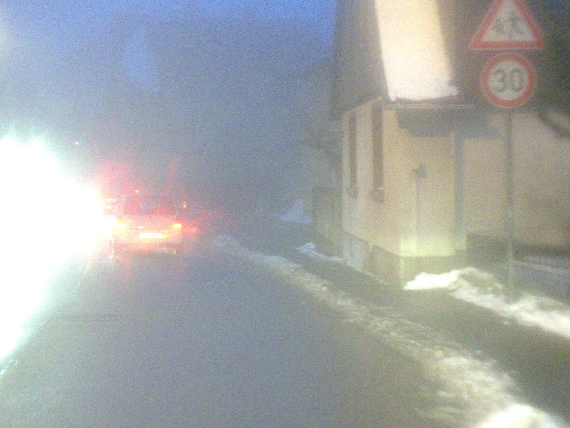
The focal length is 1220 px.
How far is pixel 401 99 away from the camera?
52.7 ft

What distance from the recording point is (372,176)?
2032 cm

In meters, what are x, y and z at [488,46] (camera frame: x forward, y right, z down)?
(13.08, 2.19, -1.78)

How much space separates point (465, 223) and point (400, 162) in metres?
1.34

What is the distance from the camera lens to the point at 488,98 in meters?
13.1

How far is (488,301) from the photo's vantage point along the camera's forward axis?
1454 centimetres

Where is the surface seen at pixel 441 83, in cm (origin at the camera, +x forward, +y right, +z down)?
(1633, 211, -174)

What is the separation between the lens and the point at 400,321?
12685mm

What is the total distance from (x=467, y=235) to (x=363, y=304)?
2.25 meters

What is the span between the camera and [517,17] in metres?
13.0

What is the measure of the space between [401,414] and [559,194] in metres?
8.98

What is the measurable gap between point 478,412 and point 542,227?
28.2 ft

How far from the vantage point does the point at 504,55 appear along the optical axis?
42.9ft

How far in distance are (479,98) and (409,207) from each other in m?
3.49

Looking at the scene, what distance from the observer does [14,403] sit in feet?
29.1

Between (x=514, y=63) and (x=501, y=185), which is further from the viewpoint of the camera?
(x=501, y=185)

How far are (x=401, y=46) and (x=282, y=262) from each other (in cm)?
853

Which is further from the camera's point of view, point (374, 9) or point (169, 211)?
point (169, 211)

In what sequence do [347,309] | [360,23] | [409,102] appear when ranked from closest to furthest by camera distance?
[347,309] → [409,102] → [360,23]

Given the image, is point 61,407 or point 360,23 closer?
point 61,407

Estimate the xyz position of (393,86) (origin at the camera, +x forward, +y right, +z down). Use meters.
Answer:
(16.23, 1.45, -1.68)

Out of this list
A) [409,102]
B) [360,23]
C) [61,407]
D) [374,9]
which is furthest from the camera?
[360,23]

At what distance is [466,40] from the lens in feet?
53.3
